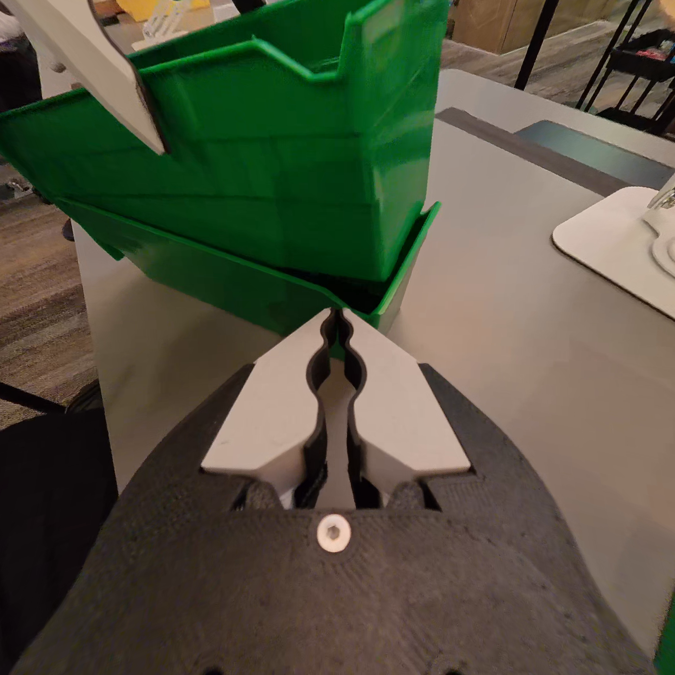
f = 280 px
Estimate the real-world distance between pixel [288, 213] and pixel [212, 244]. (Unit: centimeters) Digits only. 8.1
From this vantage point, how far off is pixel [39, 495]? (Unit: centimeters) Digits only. 21.4
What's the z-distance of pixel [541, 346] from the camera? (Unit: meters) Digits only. 0.244
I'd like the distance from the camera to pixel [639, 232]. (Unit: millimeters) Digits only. 302
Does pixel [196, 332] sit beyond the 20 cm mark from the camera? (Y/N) Y
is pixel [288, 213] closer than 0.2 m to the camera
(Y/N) Y
